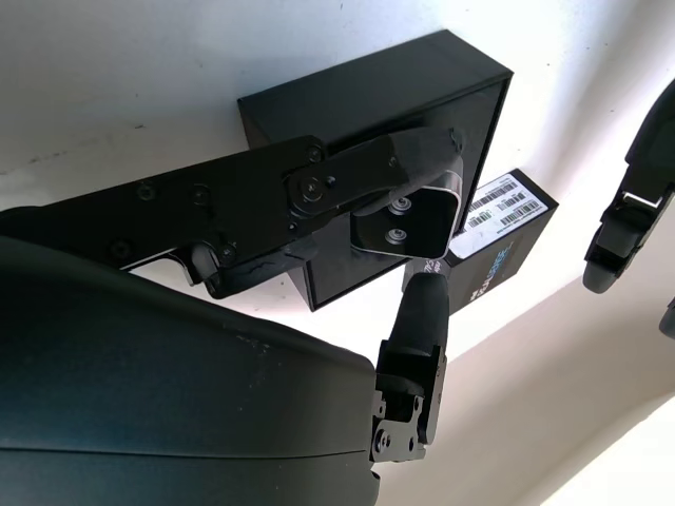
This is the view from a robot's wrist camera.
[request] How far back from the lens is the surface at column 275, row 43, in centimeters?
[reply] approximately 12.7 cm
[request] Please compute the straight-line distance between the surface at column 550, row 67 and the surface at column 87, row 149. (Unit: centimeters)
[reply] approximately 21.8 cm
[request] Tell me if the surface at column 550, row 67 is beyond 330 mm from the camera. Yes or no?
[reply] no
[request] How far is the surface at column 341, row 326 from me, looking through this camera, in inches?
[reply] approximately 12.7 in
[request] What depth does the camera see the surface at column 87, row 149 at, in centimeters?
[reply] approximately 12.0 cm
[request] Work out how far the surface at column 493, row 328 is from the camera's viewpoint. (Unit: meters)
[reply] approximately 0.710 m
